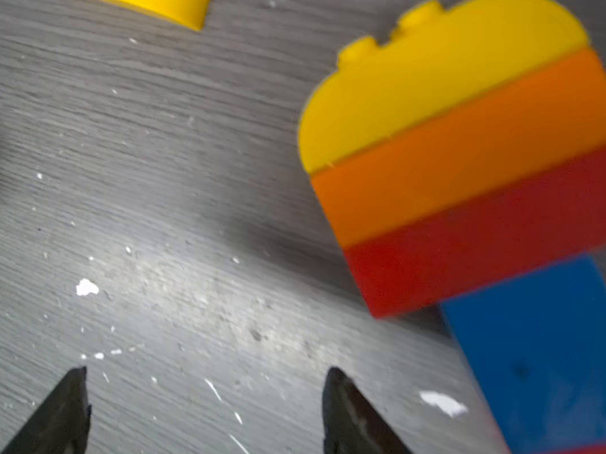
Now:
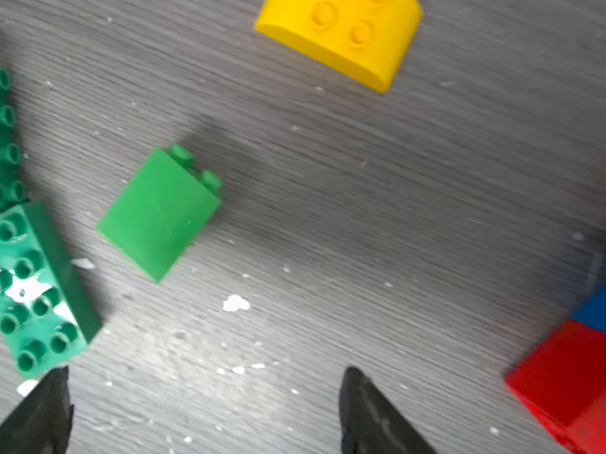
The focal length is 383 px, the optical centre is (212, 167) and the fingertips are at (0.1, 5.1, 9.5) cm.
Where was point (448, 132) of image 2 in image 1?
[284, 64]
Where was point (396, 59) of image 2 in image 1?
out of view
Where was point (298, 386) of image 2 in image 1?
[156, 374]
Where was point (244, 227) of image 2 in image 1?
[82, 207]
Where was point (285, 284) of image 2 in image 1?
[130, 265]
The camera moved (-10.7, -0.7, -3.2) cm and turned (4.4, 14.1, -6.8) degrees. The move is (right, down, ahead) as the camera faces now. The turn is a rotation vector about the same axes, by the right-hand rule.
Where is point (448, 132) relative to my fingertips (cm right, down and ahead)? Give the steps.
Match in image 1: (284, 64)
Lens distortion: small
Without the rotation = (284, 64) rotated by (-4.4, -14.1, 6.8) degrees = (198, 100)
Disparity in x = 198 − 448 = -250 px
Pixels from centre = 198 − 212 = -14 px
Depth = (focal length × move right − pixels from centre × move ahead) / disparity = (383 × (-10.7) − (-14) × (-3.2)) / (-250) = (-4098.1 − 44.8) / (-250) = -4142.9 / (-250) = 16.6 cm
Right of the camera = (x − centre x) × depth / focal length = (448 − 212) × 16.6 / 383 = 10.2 cm
Down from the camera = (y − centre y) × depth / focal length = (132 − 167) × 16.6 / 383 = -1.5 cm
From the fingertips = (right, down, depth) − fingertips = (10.2, -1.5, 16.6) − (0.1, 5.1, 9.5) = (10.1, -6.6, 7.1) cm
Between the fingers? no
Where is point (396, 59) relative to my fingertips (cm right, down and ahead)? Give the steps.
Match in image 1: out of view, so can't triangulate
Depth ≈ 15.2 cm
Right of the camera ≈ 7.3 cm
Down from the camera ≈ -4.0 cm
From the fingertips = (right, down, depth) − fingertips = (7.3, -4.0, 15.2) − (0.1, 5.1, 9.5) = (7.2, -9.1, 5.7) cm
Between the fingers? no
